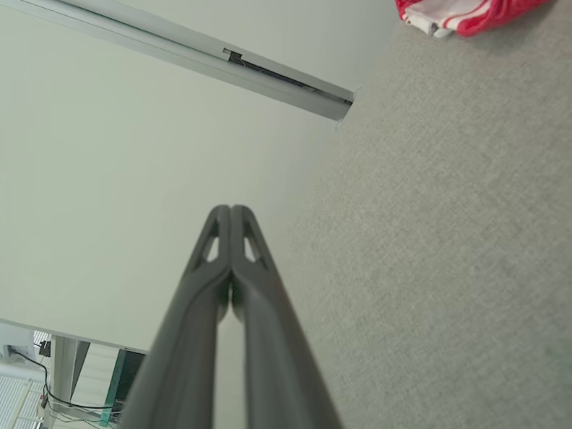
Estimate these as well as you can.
For this photo, is the spot at pixel (x=332, y=170) or the spot at pixel (x=46, y=304) closer to the camera? Reply in plain English. -> Of the spot at pixel (x=332, y=170) and the spot at pixel (x=46, y=304), the one in front from the camera's view is the spot at pixel (x=332, y=170).
Judging from the image, how far is the spot at pixel (x=59, y=138) from the spot at pixel (x=332, y=170)? Reply in plain English. -> As the crow flies, the spot at pixel (x=59, y=138) to the spot at pixel (x=332, y=170) is 604 mm.
is the spot at pixel (x=197, y=49) nearer to camera compared to the spot at pixel (x=513, y=402)
Reply YES or NO. -> NO.
How far off is the spot at pixel (x=533, y=300) from whoever took this picture? Reply in plain English. -> In this image, the depth of the spot at pixel (x=533, y=300) is roughly 162 mm.
The spot at pixel (x=59, y=138) — depth? Reply in plain English. -> The z-distance from the camera to the spot at pixel (x=59, y=138) is 671 mm.
